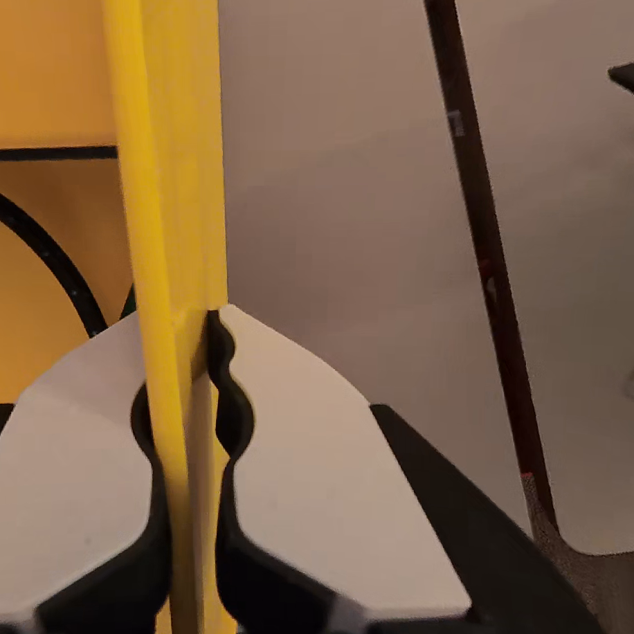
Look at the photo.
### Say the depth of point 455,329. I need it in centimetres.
33.6 centimetres

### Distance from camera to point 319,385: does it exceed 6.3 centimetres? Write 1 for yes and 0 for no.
1

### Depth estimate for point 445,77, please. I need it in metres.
0.349 metres

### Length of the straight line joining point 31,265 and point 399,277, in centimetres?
20.9 centimetres

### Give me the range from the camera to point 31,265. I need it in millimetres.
169 millimetres

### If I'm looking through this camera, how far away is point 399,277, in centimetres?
32.7 centimetres

